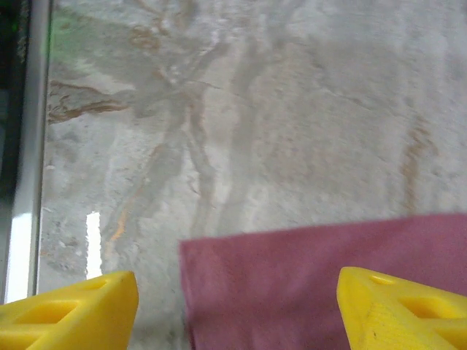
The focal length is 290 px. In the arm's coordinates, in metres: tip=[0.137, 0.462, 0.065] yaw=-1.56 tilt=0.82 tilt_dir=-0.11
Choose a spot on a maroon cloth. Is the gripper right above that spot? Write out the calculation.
Maroon cloth: at (260, 289)
Where the gripper would land: (226, 284)
Offset right in the image ≈ 0.016 m
Offset up in the image ≈ -0.003 m
Image right, in the arm's axes = (cos(yaw), sin(yaw)) = (cos(-1.56), sin(-1.56)) = (0.011, -1.000)
Image up, in the arm's axes = (-sin(yaw), cos(yaw)) = (1.000, 0.011)
Move = offset right × image right + offset up × image up = 0.016 × (0.011, -1.000) + (-0.003) × (1.000, 0.011) = (-0.003, -0.016) m
Target = tip + move = (0.137, 0.462) + (-0.003, -0.016) = (0.134, 0.446) m
Length of the move = √((-0.003)² + (-0.016)²) = 0.016 m
Lined up (within 0.02 m)? 0.016 < 0.02, so yes
